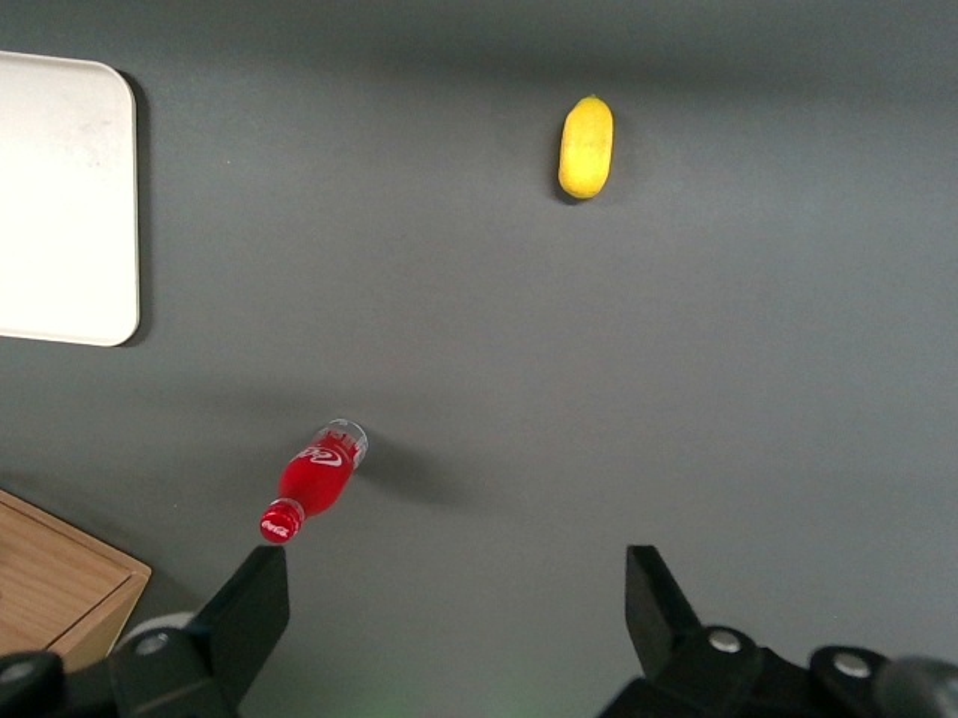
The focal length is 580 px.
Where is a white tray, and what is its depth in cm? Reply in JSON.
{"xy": [68, 112], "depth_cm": 54.4}
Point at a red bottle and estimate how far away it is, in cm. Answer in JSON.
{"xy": [315, 479], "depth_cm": 48.3}
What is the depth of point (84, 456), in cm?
61.5
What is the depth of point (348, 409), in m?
0.606
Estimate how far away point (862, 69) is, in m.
0.543
